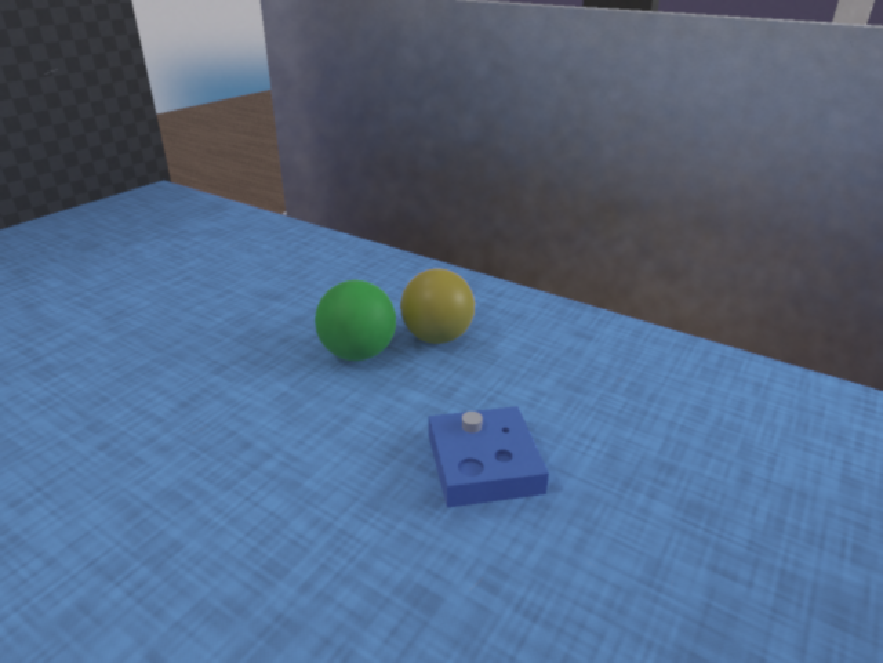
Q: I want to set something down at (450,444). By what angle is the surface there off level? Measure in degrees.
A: 0
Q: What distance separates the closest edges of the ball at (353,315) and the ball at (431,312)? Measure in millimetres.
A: 8
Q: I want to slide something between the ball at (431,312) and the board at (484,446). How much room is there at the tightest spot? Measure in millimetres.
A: 99
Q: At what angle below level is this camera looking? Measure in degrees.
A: 32
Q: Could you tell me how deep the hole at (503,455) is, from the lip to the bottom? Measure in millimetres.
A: 5
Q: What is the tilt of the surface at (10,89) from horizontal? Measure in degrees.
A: 90
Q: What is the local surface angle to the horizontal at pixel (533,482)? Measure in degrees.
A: 89
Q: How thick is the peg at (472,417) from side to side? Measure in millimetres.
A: 14
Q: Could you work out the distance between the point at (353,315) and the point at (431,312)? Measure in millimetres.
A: 67
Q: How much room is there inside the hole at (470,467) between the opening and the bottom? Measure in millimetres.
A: 4
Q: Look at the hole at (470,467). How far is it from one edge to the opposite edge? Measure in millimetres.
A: 17
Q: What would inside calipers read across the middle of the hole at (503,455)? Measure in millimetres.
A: 12
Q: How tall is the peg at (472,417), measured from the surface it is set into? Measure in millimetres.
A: 8
